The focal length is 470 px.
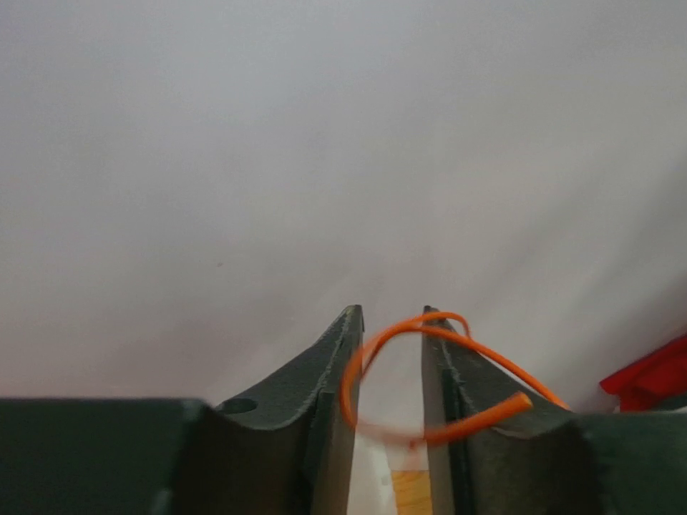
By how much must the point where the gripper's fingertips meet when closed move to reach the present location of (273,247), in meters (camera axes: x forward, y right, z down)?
(0.033, -0.042, -0.024)

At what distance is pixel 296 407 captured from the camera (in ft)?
0.24

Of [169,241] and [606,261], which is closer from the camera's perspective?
[169,241]

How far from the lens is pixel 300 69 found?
135mm

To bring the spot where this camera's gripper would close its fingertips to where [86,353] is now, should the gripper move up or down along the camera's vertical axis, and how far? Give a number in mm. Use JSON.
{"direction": "down", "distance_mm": 21}

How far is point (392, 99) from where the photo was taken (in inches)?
5.69

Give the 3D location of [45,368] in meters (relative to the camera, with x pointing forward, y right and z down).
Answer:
(0.213, -0.127, 0.048)

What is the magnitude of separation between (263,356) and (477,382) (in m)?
0.16

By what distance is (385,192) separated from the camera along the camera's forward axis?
17.0cm

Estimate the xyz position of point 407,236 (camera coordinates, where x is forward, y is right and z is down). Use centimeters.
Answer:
(18.7, 2.6, -0.9)

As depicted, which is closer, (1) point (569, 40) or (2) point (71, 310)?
(1) point (569, 40)

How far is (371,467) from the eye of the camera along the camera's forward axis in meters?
0.29

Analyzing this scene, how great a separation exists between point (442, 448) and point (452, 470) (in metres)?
0.01

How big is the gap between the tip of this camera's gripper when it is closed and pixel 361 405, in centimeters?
15.0

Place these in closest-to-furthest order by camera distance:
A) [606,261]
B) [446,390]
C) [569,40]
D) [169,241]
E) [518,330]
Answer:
[446,390] < [569,40] < [169,241] < [606,261] < [518,330]

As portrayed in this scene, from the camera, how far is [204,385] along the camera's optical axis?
0.24m

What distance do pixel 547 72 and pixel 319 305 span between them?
0.13 meters

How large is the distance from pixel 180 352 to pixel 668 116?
8.89 inches

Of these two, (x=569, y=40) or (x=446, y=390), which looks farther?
(x=569, y=40)

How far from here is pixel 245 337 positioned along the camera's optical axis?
218 millimetres

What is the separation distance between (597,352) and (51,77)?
308 millimetres

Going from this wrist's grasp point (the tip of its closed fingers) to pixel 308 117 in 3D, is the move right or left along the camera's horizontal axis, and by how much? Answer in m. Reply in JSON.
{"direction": "left", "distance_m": 0.026}

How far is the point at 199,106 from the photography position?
139mm

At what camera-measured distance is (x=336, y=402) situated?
0.290 feet

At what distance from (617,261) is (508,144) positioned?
0.11 meters

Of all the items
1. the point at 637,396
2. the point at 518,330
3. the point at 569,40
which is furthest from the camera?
the point at 637,396

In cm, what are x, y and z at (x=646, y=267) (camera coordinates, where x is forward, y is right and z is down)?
(22.9, 16.1, 0.5)
